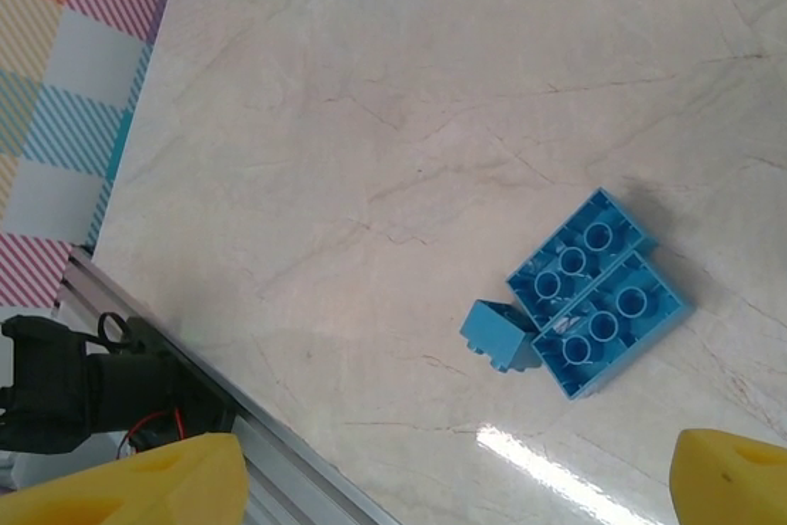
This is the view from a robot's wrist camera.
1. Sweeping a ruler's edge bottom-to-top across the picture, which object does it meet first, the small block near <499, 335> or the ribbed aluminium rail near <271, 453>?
the ribbed aluminium rail
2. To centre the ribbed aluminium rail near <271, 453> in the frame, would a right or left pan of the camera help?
left
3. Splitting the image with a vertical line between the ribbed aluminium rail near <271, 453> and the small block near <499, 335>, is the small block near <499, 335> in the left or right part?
right
